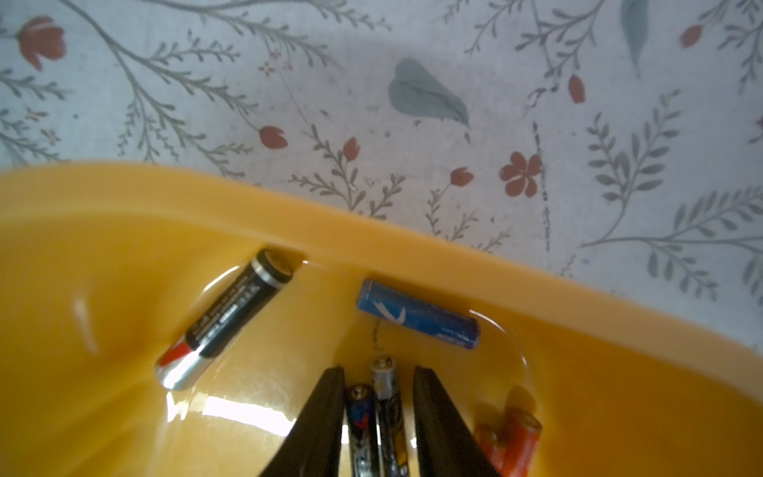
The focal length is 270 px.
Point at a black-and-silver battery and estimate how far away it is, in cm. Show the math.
Pixel: (181, 365)
Opposite edges: (208, 308), (236, 334)
Apparent size = √((236 - 208)² + (334 - 308)²) = 38 px
Actual size ≈ 1.2 cm
Distance from the camera = focal length · actual size / apparent size = 270 · 1.2 / 38 = 8.5 cm
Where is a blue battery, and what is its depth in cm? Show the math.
Pixel: (388, 303)
Opposite edges: (360, 293), (478, 337)
Apparent size = √((478 - 360)² + (337 - 293)²) = 126 px
Actual size ≈ 4.3 cm
Distance from the camera = focal length · actual size / apparent size = 270 · 4.3 / 126 = 9.2 cm
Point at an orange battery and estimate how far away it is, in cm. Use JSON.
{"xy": [523, 428], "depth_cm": 9.8}
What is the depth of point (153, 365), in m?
0.09
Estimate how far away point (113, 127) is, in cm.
9.5
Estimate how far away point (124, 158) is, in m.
0.10
